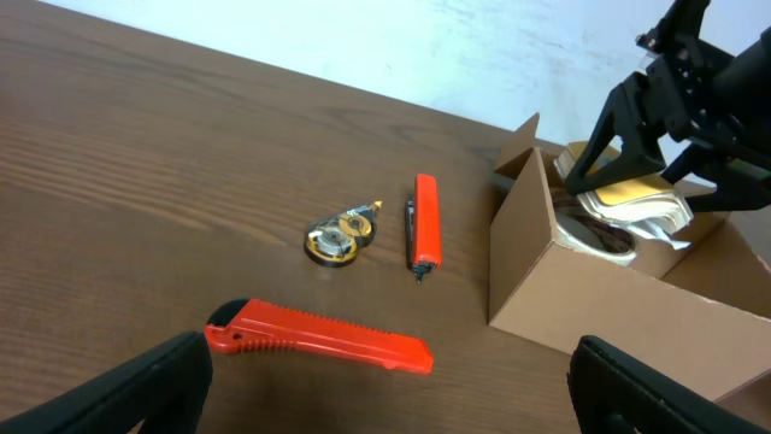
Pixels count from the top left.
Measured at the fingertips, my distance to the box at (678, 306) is 24.3 cm.
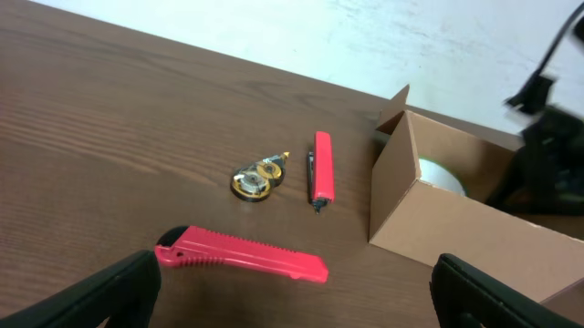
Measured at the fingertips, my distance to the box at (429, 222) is 22.0 cm.
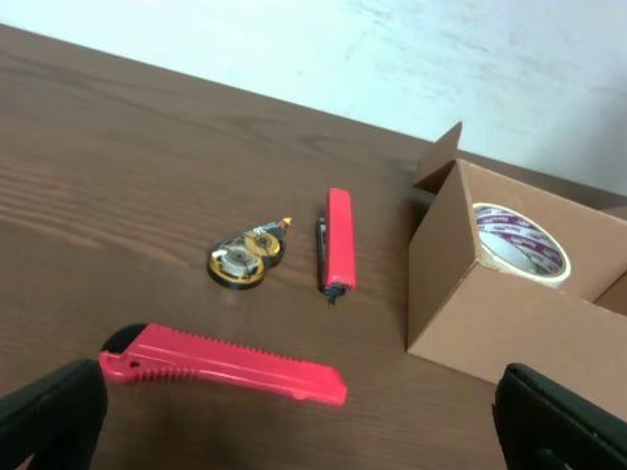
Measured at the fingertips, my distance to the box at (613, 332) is 24.1 cm.
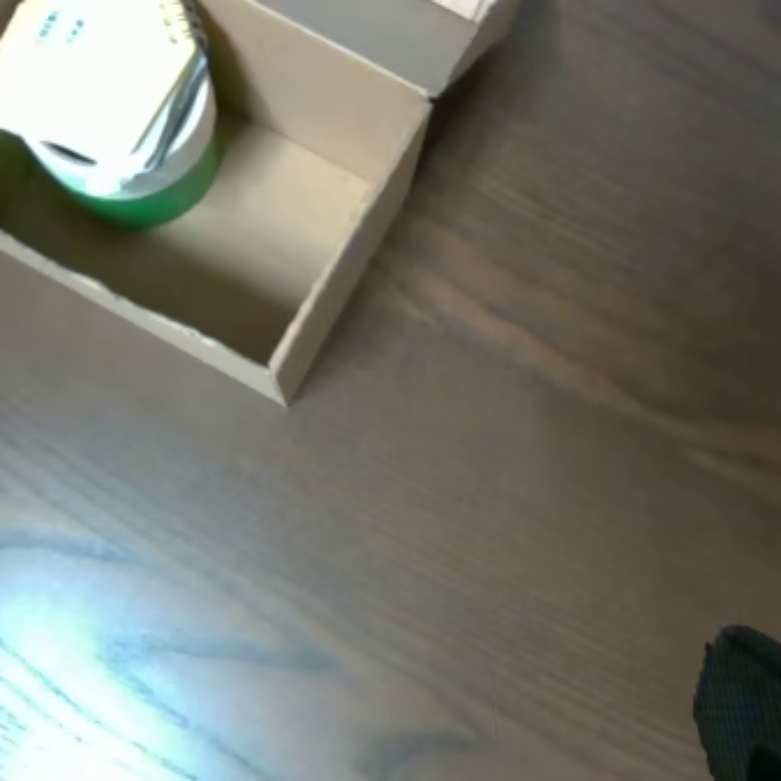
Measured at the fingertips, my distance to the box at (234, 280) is 32.7 cm.
